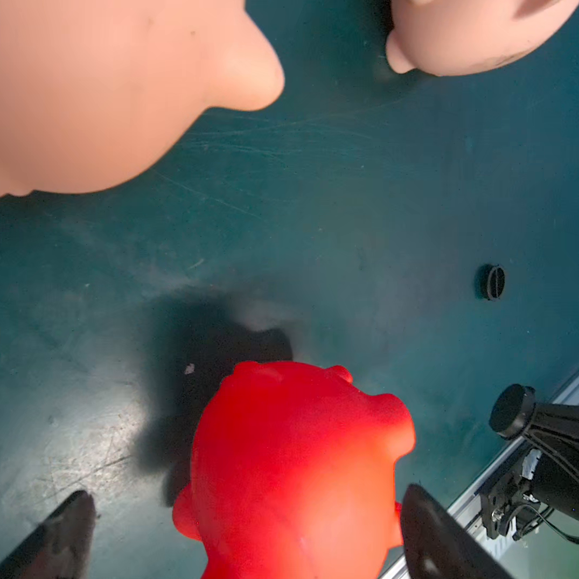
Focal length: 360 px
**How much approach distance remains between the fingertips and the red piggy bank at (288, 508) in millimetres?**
Roughly 26 mm

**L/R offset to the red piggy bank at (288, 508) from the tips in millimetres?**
Right by 17 mm

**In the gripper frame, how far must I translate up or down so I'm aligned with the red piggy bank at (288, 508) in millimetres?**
Down by 53 mm

